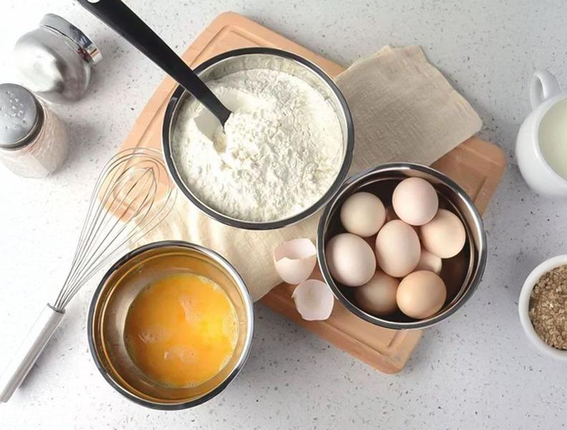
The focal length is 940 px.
Question: How far from the camera would you say the bowl of eggs at <401, 246> is?
Answer: 88.3 centimeters

Question: How far does the camera sit from the spot at <404, 300>?
Answer: 88.0 centimeters

Question: In this picture, how far from the camera is the bowl of flour at <260, 140>?
Answer: 87.7 centimeters

Question: Depth to the brown egg at <397, 249>, please.
Answer: 88.4 centimeters

Question: What's the 3D distance the beige linen cloth at <381, 135> to the shaker metal cap at <73, 36>?
Answer: 33.9 centimeters

